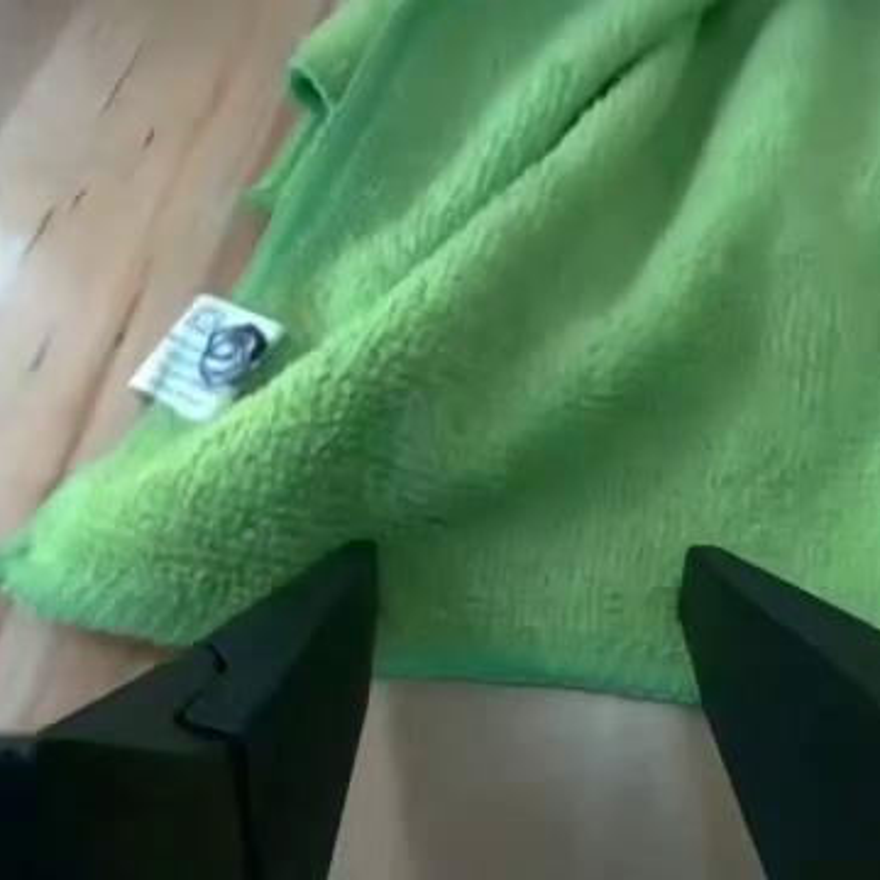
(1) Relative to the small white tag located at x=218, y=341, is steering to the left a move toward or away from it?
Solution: Toward.
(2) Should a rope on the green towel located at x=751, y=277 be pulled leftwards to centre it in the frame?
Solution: Yes.
